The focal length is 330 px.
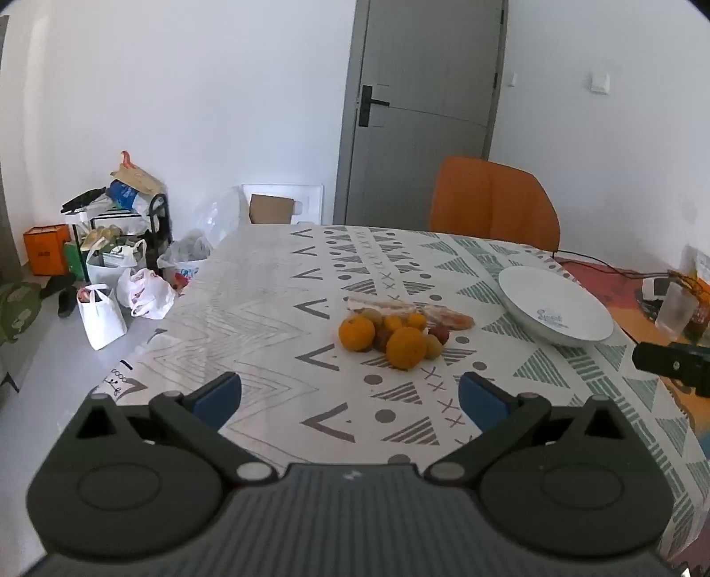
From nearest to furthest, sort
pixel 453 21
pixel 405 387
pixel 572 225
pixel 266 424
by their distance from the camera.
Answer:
pixel 266 424
pixel 405 387
pixel 572 225
pixel 453 21

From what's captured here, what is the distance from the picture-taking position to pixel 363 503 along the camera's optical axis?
5.0 centimetres

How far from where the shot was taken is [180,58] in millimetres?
1264

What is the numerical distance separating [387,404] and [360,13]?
6.092 feet

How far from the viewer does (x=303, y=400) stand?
0.932ft

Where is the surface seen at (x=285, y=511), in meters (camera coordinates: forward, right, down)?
(0.047, -0.012, 0.037)

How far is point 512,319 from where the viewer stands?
431 millimetres

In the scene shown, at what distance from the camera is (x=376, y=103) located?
1.554m

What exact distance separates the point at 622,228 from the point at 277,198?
5.418 feet

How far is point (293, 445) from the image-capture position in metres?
0.242

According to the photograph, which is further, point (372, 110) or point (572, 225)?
point (372, 110)

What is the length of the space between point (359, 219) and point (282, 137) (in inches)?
25.68

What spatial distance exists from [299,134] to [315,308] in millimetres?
1514

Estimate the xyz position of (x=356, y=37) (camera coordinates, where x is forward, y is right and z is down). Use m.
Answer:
(1.334, 0.019, -1.358)

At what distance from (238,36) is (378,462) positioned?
6.322 ft

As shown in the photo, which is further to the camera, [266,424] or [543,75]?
[543,75]

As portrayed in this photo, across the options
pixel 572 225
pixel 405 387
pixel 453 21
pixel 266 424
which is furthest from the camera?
pixel 453 21

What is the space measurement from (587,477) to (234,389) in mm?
120

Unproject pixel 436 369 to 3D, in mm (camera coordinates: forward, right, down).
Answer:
(339, 90, 78)

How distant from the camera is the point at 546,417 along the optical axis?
7.6 cm

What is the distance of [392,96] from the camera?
60.62 inches

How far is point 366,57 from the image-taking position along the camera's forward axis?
4.619 feet

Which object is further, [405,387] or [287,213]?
[287,213]
